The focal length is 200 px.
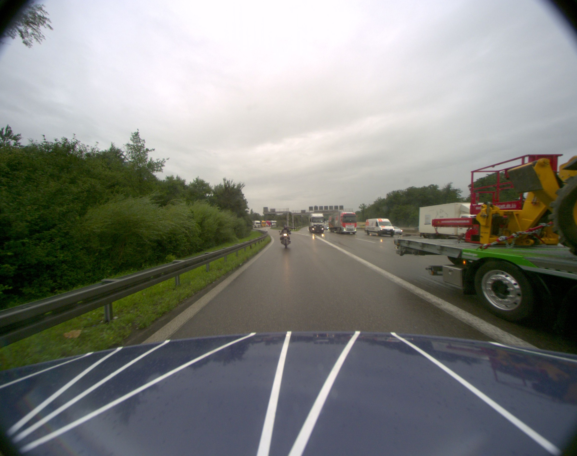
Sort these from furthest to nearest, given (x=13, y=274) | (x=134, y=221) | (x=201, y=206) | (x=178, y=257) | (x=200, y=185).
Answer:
(x=200, y=185), (x=201, y=206), (x=178, y=257), (x=134, y=221), (x=13, y=274)

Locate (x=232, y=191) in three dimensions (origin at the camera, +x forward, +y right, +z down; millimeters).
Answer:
(37073, -10390, -7162)

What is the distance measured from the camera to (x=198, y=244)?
58.2 ft

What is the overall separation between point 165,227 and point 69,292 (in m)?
3.99

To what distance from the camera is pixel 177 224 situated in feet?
37.6

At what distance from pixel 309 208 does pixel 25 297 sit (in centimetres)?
7368

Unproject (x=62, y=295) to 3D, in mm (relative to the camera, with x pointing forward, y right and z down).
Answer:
(6625, -7412, 2132)

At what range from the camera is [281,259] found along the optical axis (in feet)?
34.2

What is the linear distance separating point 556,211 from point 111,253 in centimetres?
1361

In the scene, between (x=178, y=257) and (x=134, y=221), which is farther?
(x=178, y=257)

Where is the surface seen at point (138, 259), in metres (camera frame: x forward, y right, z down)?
(10.55, -7.89, 1.50)

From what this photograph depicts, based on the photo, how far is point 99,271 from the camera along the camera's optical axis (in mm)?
8858

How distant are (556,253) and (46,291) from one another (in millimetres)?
12217

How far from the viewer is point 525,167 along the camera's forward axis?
173 inches

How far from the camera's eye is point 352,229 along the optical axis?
34.2 meters

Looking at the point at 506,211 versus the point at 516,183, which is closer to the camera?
the point at 516,183

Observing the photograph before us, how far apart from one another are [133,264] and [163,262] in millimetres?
2305

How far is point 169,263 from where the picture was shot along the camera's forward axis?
484 inches

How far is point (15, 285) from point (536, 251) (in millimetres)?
11983

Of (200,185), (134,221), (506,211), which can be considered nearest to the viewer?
(506,211)

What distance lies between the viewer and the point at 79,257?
289 inches

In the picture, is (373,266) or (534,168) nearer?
(534,168)

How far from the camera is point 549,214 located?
260 cm
